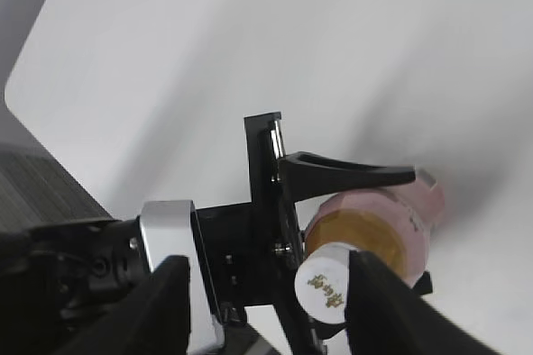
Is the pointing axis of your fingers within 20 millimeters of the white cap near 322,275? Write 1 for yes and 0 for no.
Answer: 0
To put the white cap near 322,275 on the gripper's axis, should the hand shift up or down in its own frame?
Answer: down
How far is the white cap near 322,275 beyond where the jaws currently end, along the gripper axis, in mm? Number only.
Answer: 46
